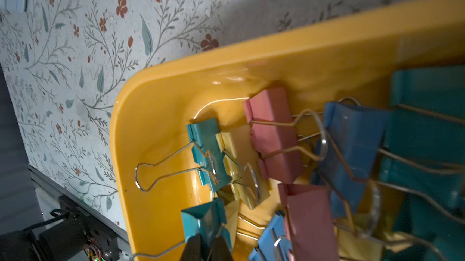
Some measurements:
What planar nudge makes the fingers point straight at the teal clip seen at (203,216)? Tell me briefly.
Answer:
0.3 cm to the left and 1.9 cm up should do it.
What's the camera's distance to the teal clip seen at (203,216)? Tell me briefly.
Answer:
Around 8.8 cm.
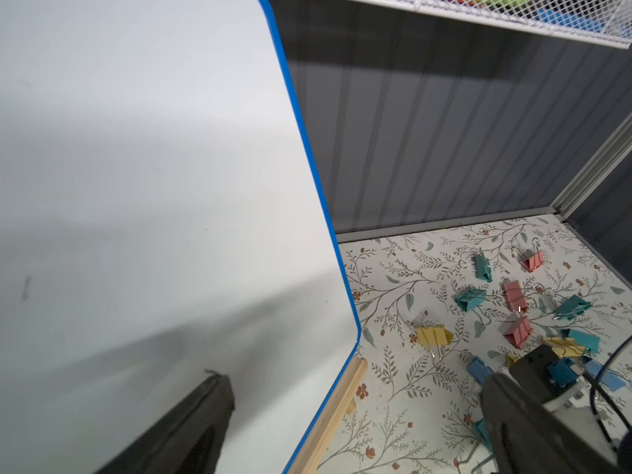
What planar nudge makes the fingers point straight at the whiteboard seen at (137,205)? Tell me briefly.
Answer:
8.9 cm to the left and 4.9 cm up should do it.
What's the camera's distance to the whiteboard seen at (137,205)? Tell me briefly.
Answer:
Around 11.0 cm.
